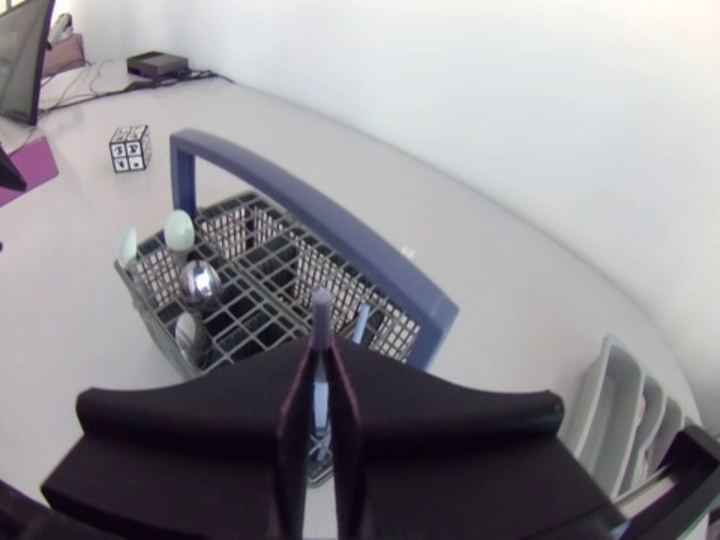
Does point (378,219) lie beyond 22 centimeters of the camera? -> yes
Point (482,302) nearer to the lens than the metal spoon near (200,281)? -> no
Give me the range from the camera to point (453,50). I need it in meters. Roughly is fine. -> approximately 0.51 meters
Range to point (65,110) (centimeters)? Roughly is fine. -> approximately 59 centimeters
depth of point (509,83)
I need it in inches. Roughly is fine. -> approximately 20 inches
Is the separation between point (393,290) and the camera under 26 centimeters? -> yes
